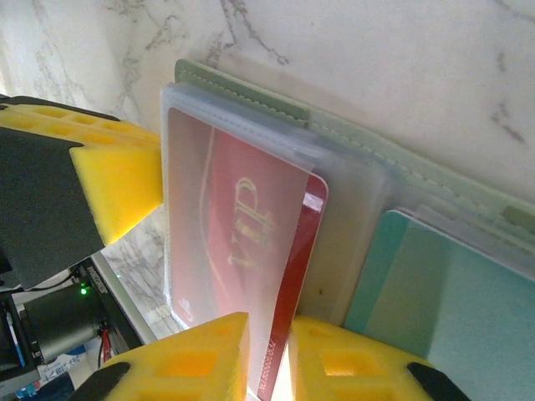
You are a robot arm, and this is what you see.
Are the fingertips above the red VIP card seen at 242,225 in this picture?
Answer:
no
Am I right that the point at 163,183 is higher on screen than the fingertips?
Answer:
yes
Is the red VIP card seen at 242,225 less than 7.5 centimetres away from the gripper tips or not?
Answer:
yes
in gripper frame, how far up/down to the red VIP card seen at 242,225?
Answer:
up by 2.9 centimetres
